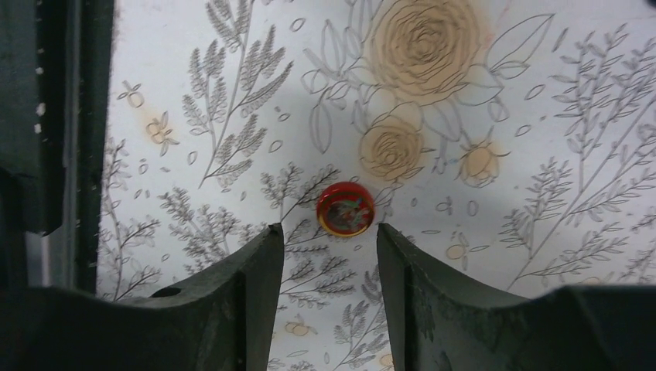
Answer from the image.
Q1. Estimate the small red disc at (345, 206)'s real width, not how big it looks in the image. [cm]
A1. about 2.4 cm

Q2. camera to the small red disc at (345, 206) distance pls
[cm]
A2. about 14.5 cm

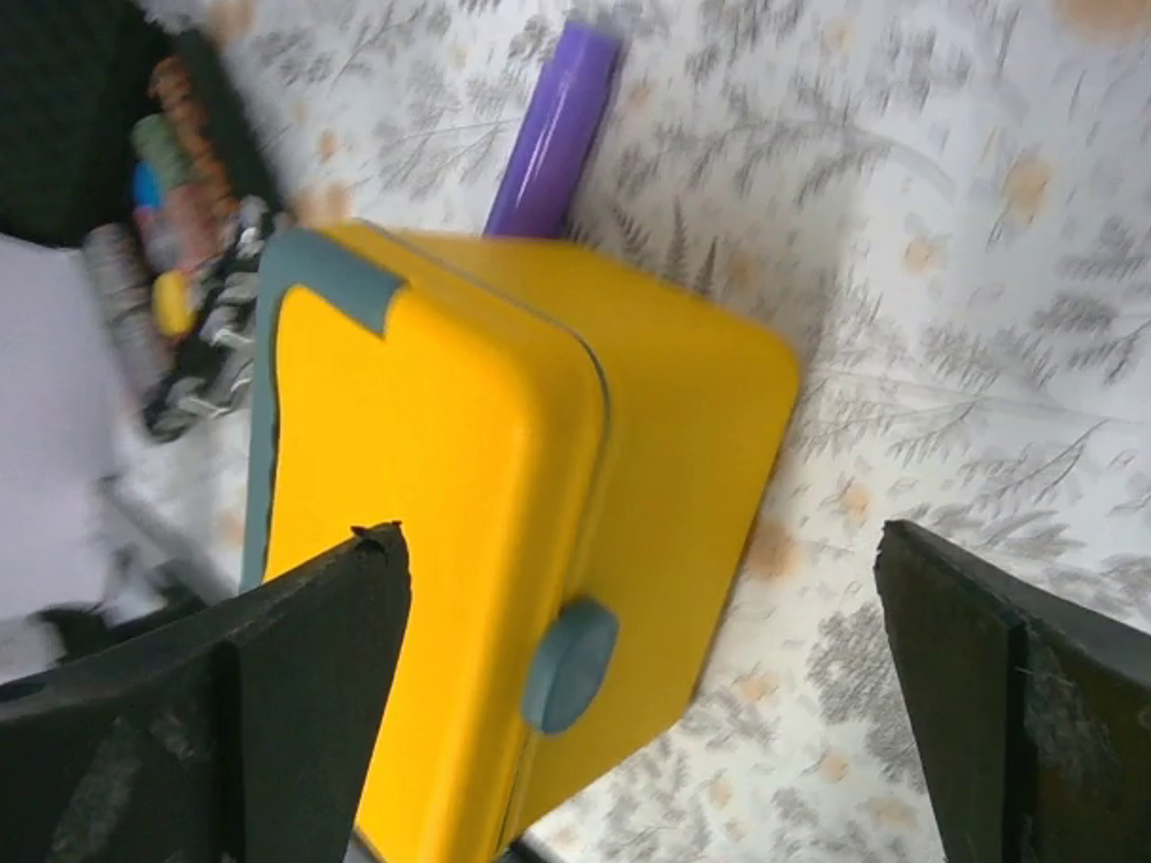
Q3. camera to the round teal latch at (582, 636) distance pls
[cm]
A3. about 25.9 cm

